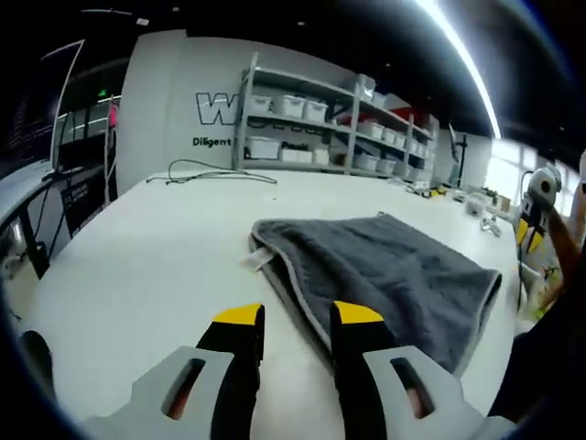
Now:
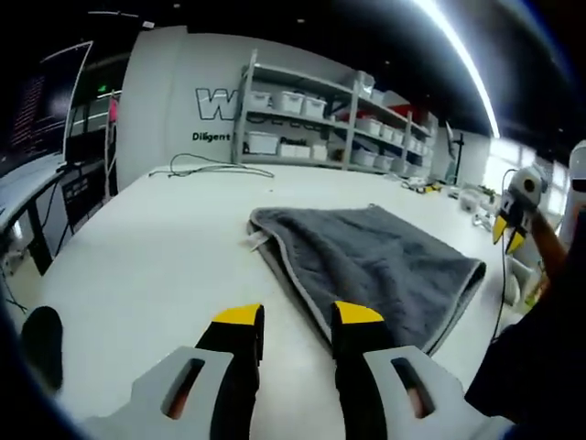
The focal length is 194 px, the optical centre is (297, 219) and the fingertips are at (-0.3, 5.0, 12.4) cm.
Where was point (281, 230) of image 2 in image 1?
[287, 246]
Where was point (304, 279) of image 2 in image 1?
[316, 307]
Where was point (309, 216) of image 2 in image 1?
[318, 229]
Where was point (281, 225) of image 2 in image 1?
[287, 240]
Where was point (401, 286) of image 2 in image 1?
[425, 311]
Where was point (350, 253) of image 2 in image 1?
[365, 272]
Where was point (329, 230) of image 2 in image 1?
[339, 244]
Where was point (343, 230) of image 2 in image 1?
[355, 244]
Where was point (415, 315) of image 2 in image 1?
[440, 342]
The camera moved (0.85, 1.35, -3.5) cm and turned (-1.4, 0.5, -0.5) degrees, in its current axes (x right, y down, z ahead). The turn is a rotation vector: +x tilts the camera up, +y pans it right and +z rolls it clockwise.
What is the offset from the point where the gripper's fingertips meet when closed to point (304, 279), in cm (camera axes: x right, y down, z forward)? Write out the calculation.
Same point in image 1: (316, 307)
Lens distortion: too large to triangulate
Depth ~ 19.7 cm
Right of the camera = (x - centre x) * depth / focal length = (304 - 297) * 19.7 / 194 = 0.7 cm
Down from the camera = (y - centre y) * depth / focal length = (279 - 219) * 19.7 / 194 = 6.1 cm
From the fingertips = (right, down, depth) - fingertips = (0.7, 6.1, 19.7) - (-0.3, 5.0, 12.4) = (1.0, 1.1, 7.3) cm
Would closing now pinch that exact spot? no
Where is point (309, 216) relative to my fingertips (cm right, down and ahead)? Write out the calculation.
Same point in image 1: (318, 229)
Lens distortion: small
Corrected for the turn = (318, 229) rotated by (1.4, -0.5, 0.5) degrees = (316, 224)
Disparity in y = 224 - 216 = 8 px, too small to triangulate
Depth ~ 37.2 cm
Right of the camera ~ 2.5 cm
Down from the camera ~ -0.5 cm
From the fingertips = (right, down, depth) - fingertips = (2.5, -0.5, 37.2) - (-0.3, 5.0, 12.4) = (2.8, -5.5, 24.8) cm
Would closing now pinch that exact spot? no
